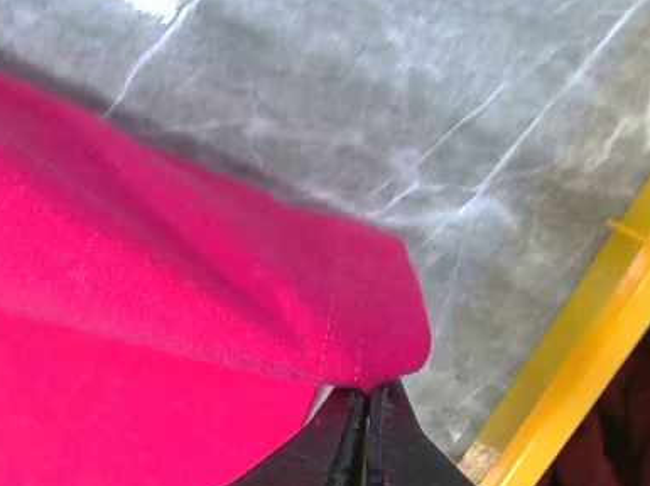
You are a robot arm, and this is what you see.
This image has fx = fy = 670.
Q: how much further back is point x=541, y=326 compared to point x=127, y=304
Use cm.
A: 9.7 cm
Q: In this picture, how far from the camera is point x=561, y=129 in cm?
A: 24.5 cm
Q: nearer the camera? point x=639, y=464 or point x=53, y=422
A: point x=639, y=464
